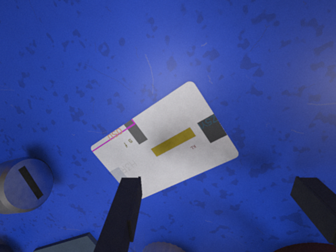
**Between the spot at pixel (294, 131) and the spot at pixel (76, 145), which is nearer the lens?**
The spot at pixel (294, 131).

**Tell me whether the spot at pixel (0, 141) is closer to the camera than the spot at pixel (234, 159).**
No.

**whether the bolt near (18, 188) is farther from the viewer than the spot at pixel (265, 98)**
Yes.

**Which is further off, the spot at pixel (102, 221) or the card near (167, 142)?**
The spot at pixel (102, 221).

**Depth reading at the spot at pixel (41, 29)? No need to be exact.**
11 cm.

